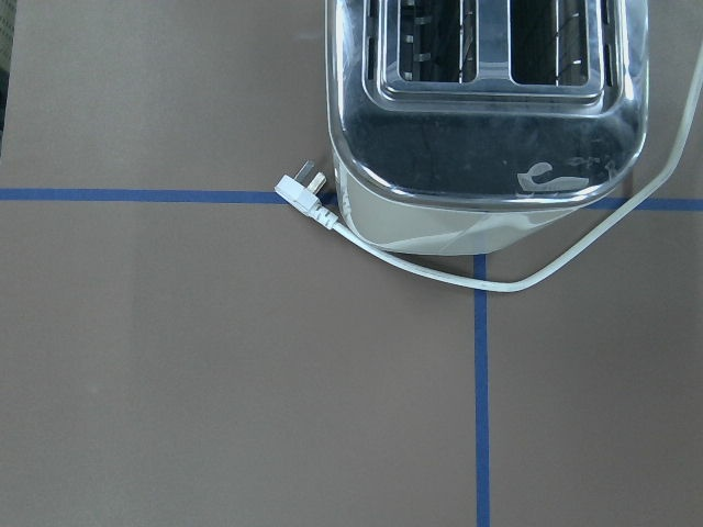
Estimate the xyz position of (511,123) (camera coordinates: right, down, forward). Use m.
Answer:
(0.073, -0.065, 0.232)

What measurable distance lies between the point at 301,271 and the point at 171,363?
0.125 meters

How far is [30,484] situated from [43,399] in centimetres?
6.5

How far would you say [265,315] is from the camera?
1.332 feet

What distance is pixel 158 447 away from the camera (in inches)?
15.52

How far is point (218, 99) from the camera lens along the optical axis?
1.404ft

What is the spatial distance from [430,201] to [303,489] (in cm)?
26.4

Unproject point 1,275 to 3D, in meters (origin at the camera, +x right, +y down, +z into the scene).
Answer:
(-0.282, 0.008, 0.410)

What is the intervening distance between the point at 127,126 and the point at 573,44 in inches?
13.53

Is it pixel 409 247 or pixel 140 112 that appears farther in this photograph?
pixel 140 112

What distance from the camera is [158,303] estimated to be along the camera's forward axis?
407 mm

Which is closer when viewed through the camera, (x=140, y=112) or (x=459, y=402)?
(x=459, y=402)

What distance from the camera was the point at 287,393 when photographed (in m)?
0.399

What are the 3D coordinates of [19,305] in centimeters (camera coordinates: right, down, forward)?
(-26.6, 3.2, 40.7)

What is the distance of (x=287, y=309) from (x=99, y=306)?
0.150 m

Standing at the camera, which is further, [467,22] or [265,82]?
[265,82]

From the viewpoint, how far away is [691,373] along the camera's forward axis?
1.309 feet

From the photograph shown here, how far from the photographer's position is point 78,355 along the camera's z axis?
40.2 centimetres

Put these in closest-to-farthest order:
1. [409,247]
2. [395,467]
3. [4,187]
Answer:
[409,247]
[395,467]
[4,187]

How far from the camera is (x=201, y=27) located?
1.429 feet

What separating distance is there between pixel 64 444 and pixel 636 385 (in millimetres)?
448

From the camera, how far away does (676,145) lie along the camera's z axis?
0.402 meters

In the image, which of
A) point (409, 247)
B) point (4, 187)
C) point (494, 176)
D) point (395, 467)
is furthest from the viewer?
point (4, 187)
